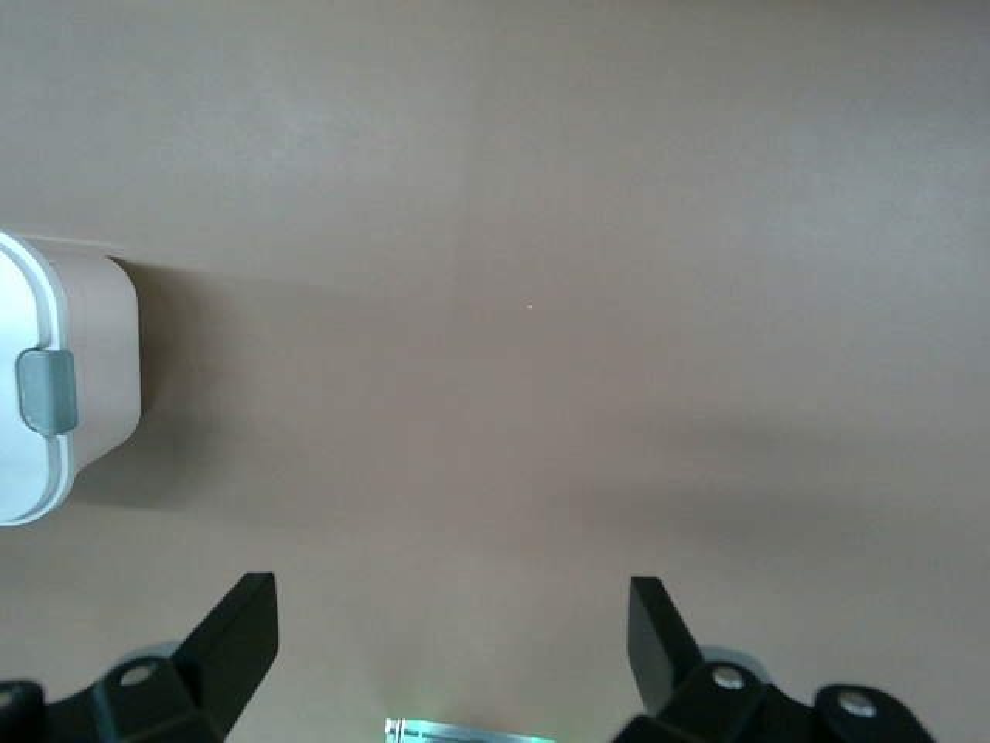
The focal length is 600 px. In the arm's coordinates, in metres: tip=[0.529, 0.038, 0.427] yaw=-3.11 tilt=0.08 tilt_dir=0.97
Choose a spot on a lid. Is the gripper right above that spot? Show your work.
Lid: at (39, 414)
Going straight down, the gripper lands at: (503, 356)
Error right in the image ≈ -0.331 m
Error up in the image ≈ -0.013 m
Image right, in the arm's axes = (cos(yaw), sin(yaw)) = (cos(-3.11), sin(-3.11)) = (-1.000, -0.032)
Image up, in the arm's axes = (-sin(yaw), cos(yaw)) = (0.032, -1.000)
Move = error right × image right + error up × image up = -0.331 × (-1.000, -0.032) + (-0.013) × (0.032, -1.000) = (0.331, 0.024) m
Goal = tip + move = (0.529, 0.038) + (0.331, 0.024) = (0.860, 0.062) m
Length of the move = √(0.331² + 0.024²) = 0.332 m
Lined up (within 0.02 m)? 0.332 ≥ 0.02, so no
